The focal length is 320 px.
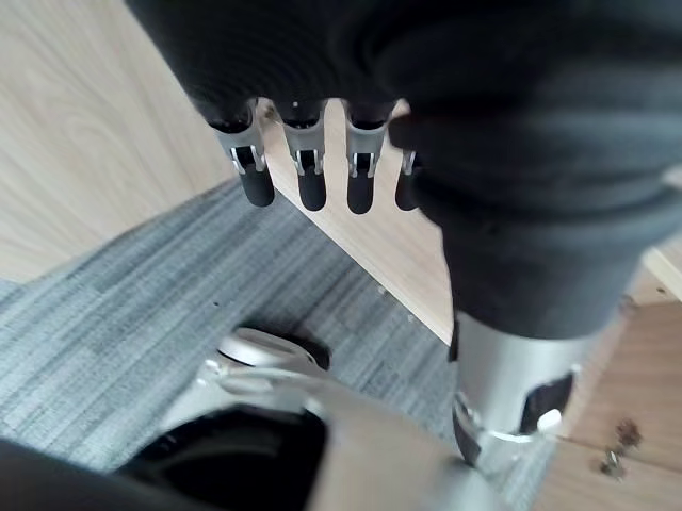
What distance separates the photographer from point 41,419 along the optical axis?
0.501 m

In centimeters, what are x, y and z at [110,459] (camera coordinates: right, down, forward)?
(-38.2, 31.1, 51.2)

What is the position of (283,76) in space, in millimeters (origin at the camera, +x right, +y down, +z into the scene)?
(-14, -40, 68)

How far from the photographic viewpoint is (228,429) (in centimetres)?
13.2

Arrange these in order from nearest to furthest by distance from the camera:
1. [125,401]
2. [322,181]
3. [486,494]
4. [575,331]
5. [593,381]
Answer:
[575,331] < [486,494] < [322,181] < [125,401] < [593,381]

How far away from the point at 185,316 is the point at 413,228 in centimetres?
46.2

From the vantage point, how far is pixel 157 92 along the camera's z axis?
1.145 ft

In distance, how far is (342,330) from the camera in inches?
24.95

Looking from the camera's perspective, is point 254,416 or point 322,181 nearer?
point 254,416

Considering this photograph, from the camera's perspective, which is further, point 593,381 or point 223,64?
point 593,381

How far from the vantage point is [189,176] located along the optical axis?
0.517 metres

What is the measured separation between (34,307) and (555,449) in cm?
96.3

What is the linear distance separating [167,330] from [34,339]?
0.198 metres

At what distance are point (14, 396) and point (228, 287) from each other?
0.356 meters

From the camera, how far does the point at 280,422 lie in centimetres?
13.2

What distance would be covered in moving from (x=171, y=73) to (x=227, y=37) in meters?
0.362

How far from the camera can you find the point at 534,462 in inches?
25.43

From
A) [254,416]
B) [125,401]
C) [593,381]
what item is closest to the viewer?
[254,416]

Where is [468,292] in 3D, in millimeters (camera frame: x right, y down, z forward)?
(22, 5, 59)

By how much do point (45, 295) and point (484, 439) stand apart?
71.2cm

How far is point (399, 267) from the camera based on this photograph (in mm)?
632

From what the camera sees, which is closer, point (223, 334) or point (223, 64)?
point (223, 64)

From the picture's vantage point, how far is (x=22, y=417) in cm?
49.5
